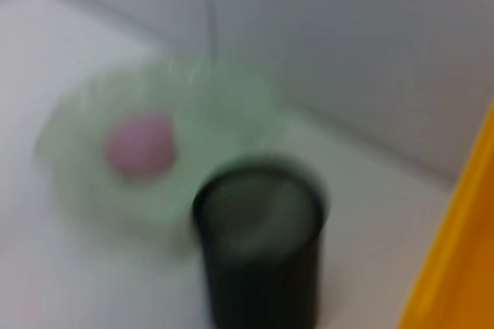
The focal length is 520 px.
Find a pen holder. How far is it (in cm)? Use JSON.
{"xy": [263, 265], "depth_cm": 29.0}
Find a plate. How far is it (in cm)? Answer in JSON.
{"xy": [231, 101], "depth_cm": 51.7}
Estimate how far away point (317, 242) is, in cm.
29.9
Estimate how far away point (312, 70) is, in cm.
51.4
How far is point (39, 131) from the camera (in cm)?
54.6
